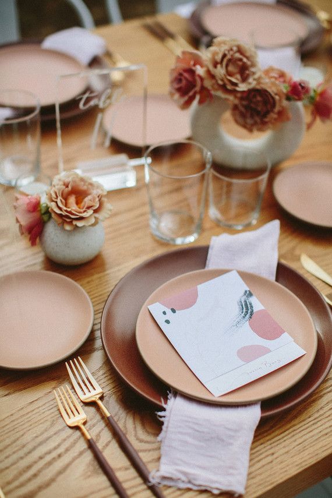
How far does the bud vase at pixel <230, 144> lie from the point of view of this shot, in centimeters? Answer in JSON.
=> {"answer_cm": 127.4}
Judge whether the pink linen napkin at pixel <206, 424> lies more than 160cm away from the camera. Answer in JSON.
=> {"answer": false}
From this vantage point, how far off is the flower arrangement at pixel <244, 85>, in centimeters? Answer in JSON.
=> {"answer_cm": 117.1}
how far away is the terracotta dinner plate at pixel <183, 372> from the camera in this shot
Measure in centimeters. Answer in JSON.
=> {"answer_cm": 96.8}
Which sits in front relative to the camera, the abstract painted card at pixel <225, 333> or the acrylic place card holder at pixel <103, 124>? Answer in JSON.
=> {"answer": "abstract painted card"}
